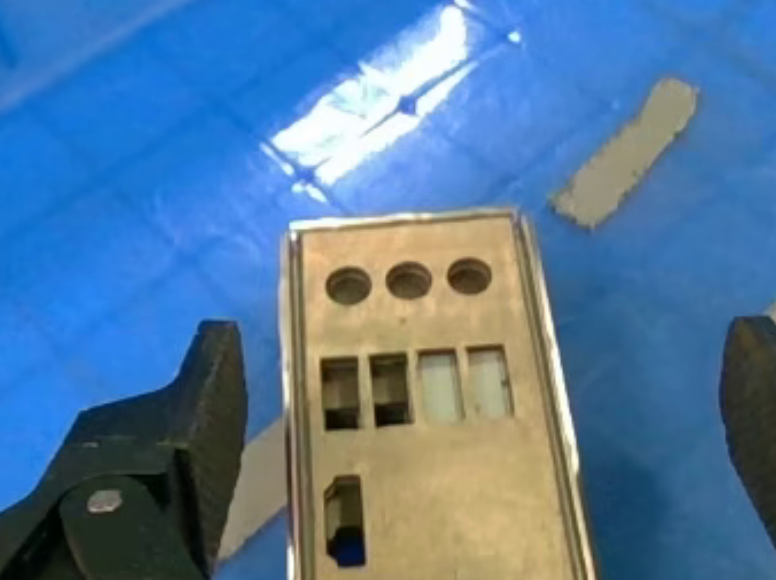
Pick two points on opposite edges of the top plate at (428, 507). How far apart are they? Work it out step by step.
Actual size ≈ 4.4 cm
Edges: (290, 510), (578, 492)
Apparent size = √((578 − 290)² + (510 − 492)²) = 289 px
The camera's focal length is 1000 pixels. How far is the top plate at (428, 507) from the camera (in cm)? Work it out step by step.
Depth = focal length × actual size ÷ apparent size = 1000 × 4.4 ÷ 289 = 15.2 cm
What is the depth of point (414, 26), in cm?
22.8
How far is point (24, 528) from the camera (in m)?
0.110
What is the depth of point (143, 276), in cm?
19.5
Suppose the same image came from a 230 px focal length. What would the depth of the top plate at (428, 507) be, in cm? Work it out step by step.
Depth = focal length × actual size ÷ apparent size = 230 × 4.4 ÷ 289 = 3.5 cm
